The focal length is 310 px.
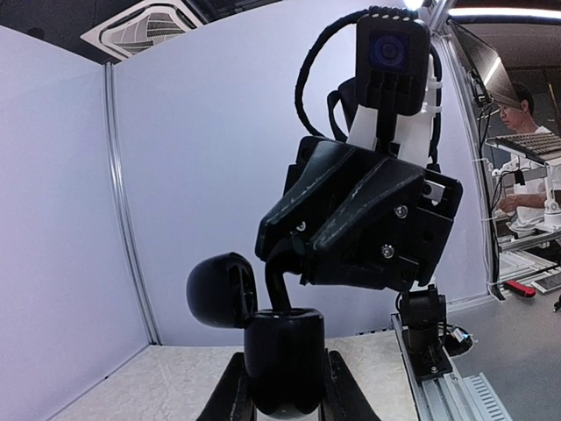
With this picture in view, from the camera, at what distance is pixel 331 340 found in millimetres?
702

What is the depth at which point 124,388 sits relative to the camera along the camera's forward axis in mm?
577

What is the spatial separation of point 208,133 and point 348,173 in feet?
2.444

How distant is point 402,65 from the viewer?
0.421ft

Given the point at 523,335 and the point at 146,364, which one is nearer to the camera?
the point at 523,335

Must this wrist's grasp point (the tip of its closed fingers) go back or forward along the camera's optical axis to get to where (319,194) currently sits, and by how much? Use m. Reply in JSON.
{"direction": "forward", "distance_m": 0.035}

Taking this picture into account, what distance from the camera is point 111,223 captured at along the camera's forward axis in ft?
2.784

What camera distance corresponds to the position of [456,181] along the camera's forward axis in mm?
148

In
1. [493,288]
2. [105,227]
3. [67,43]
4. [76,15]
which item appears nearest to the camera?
[493,288]

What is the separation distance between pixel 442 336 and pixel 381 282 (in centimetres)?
50.4

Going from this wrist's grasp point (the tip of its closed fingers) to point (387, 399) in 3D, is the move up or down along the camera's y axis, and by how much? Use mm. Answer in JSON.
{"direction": "down", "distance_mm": 262}

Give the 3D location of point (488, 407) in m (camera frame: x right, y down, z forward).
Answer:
(0.303, 0.287, 0.318)

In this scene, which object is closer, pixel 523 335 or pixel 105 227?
pixel 523 335

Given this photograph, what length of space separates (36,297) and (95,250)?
0.815 feet

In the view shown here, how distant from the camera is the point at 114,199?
0.878 meters

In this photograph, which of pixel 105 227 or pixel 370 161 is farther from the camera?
pixel 105 227

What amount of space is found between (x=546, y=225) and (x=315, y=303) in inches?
42.27

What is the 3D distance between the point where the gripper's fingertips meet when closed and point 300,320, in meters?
0.038

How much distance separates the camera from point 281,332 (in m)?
0.065

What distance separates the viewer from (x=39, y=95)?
0.598m

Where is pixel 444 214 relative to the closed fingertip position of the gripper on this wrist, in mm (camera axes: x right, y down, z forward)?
(87, -49, 57)

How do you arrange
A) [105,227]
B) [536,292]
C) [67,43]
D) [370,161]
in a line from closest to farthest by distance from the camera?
[370,161], [536,292], [105,227], [67,43]

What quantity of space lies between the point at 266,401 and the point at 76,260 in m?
0.822

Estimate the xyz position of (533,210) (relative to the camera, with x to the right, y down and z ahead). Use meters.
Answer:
(1.157, -0.006, 1.097)

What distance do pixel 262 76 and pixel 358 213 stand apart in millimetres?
771

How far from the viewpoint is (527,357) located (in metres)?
0.384

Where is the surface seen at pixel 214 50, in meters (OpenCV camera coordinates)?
(-0.197, -0.470, 0.810)
